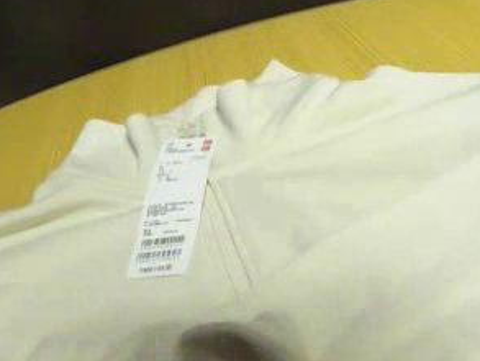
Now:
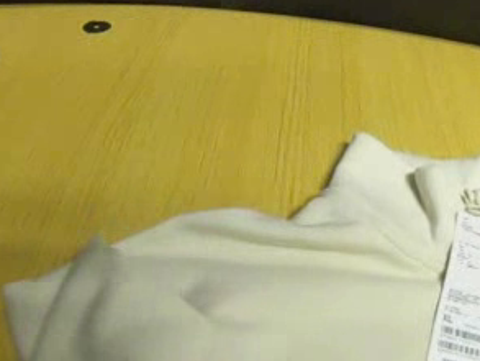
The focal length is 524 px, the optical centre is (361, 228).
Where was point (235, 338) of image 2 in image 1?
out of view
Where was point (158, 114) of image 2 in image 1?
out of view
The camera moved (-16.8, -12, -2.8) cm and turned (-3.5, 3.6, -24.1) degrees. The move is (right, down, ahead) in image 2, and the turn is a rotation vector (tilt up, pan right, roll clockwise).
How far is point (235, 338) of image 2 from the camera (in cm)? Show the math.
Match in image 1: out of view, so can't triangulate
Depth by eye: about 24.1 cm
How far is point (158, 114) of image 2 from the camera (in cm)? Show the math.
Match in image 1: out of view, so can't triangulate
Depth by eye: about 35.9 cm
